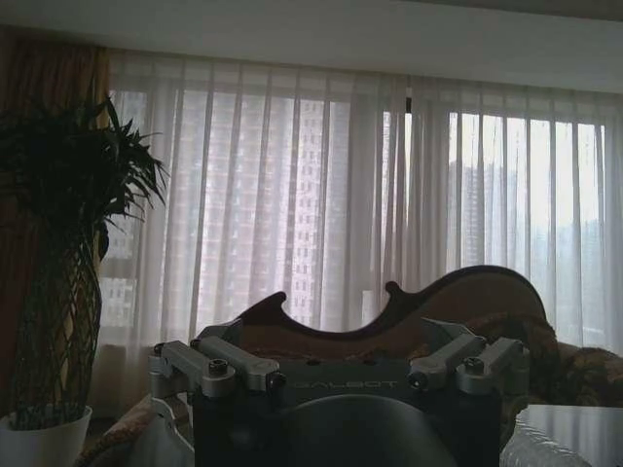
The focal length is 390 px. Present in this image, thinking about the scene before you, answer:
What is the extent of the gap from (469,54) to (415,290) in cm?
144.5

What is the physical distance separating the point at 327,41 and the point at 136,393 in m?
2.351

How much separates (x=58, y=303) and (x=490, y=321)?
1.955 meters

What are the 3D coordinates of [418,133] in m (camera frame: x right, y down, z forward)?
(0.714, -0.715, 2.629)

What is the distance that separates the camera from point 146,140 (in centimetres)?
242.9

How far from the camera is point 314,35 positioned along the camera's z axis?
206.5 cm

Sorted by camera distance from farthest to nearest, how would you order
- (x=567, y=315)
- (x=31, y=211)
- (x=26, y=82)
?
(x=567, y=315)
(x=26, y=82)
(x=31, y=211)

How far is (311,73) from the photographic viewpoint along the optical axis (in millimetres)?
2567

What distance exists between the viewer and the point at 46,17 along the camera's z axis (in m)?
2.027

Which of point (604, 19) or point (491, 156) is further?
point (491, 156)

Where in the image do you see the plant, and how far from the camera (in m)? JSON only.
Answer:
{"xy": [58, 242], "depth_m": 1.656}

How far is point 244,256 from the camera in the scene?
2431mm

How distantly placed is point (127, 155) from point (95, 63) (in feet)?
3.219

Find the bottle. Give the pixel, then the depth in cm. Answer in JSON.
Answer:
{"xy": [545, 449], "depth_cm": 47.2}

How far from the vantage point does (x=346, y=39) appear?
2093mm

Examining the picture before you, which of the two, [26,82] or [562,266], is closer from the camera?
[26,82]

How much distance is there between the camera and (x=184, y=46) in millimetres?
2261

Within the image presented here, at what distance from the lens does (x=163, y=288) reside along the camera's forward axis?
237.7cm

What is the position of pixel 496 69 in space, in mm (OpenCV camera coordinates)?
(1115, -1027, 2325)
